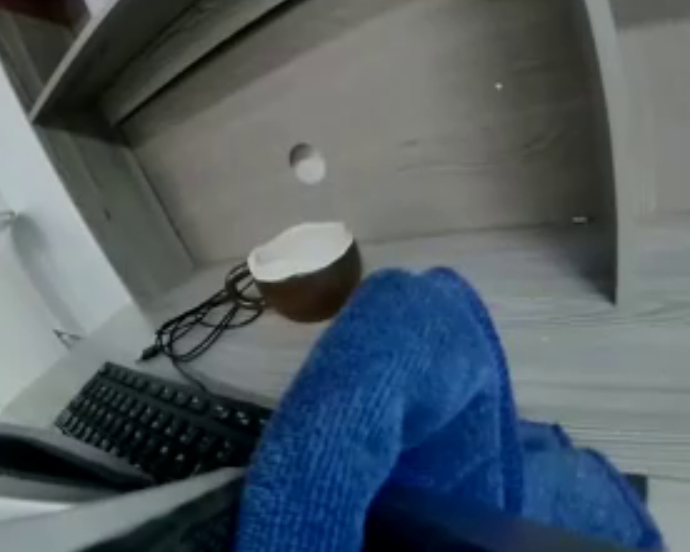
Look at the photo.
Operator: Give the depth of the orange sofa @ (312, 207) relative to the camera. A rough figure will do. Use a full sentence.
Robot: I can't find the orange sofa in this picture.
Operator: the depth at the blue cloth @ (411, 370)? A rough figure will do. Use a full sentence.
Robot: From the lens, the blue cloth @ (411, 370) is about 0.09 m away.
